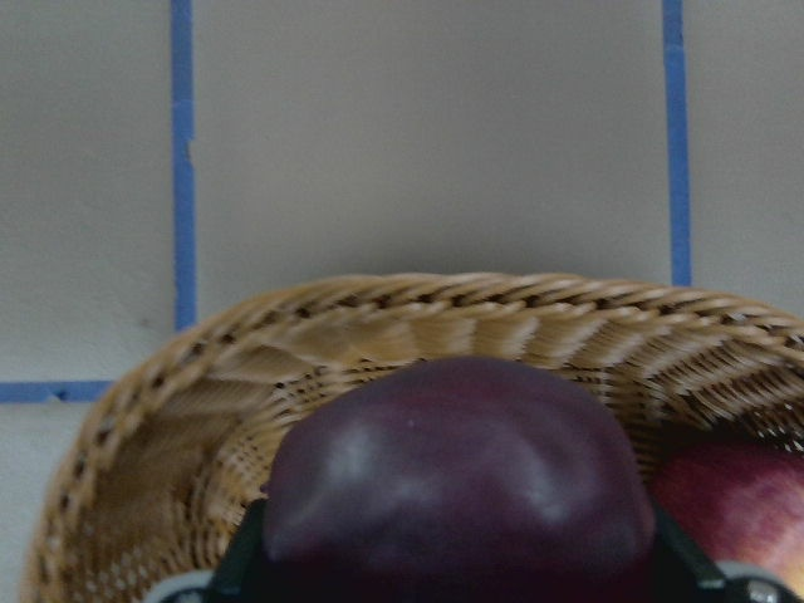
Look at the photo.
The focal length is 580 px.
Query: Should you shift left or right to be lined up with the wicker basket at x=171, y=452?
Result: Left for the wicker basket at x=171, y=452.
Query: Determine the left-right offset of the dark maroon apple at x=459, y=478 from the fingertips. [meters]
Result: Around 0.003 m to the right.
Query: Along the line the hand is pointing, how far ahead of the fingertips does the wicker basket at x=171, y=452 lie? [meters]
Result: 0.072 m from the fingertips.
